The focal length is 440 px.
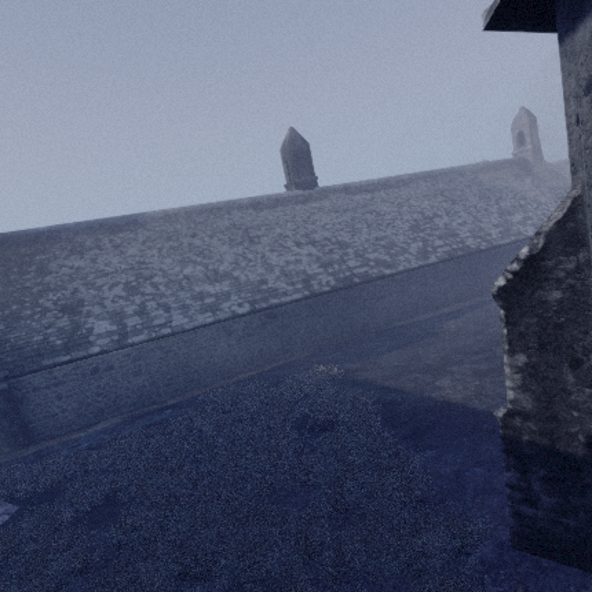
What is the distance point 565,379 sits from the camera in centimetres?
564

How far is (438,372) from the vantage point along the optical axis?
611 inches

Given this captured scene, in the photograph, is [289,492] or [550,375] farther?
[289,492]

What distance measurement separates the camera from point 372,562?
6.37 metres

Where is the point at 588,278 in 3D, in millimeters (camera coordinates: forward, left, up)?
(5288, -3406, 176)

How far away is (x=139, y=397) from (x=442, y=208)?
23.7 metres

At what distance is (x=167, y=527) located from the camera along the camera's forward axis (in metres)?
8.37

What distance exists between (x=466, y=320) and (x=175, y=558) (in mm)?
19127

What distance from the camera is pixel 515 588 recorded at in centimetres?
581

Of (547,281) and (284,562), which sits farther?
(284,562)

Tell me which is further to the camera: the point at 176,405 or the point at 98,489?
the point at 176,405

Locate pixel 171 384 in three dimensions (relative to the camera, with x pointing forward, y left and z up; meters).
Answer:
(19.42, 5.65, -4.05)

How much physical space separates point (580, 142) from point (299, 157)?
2641cm

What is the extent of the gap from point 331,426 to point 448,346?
8179 mm

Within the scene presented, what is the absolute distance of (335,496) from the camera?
8.40 meters

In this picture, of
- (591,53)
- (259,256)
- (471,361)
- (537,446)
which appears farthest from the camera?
(259,256)

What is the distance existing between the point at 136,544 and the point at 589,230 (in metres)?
8.99

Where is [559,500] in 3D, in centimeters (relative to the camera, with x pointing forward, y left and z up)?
(595, -363, -284)

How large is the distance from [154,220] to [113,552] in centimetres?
1963

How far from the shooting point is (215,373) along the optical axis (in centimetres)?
2040

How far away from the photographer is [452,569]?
6357 mm

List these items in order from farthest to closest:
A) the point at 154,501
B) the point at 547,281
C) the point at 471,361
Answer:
the point at 471,361 > the point at 154,501 > the point at 547,281

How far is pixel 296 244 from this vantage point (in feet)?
84.4
